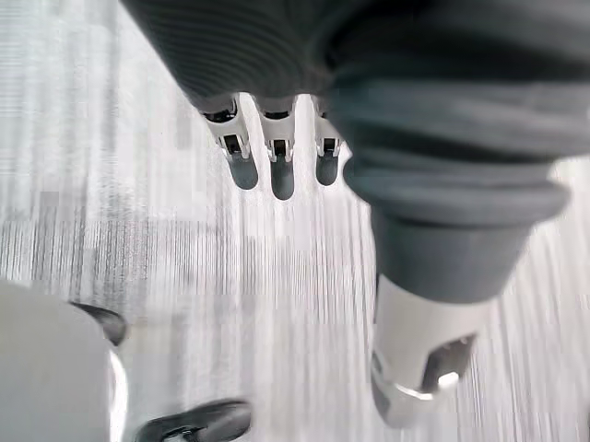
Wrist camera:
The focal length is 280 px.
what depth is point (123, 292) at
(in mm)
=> 490 millimeters
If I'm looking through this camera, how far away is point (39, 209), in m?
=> 0.453 meters
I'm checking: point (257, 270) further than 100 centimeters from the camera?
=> no
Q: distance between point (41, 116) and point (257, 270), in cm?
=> 45.9 centimeters
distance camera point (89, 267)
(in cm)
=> 47.4 centimeters
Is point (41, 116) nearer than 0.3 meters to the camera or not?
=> no
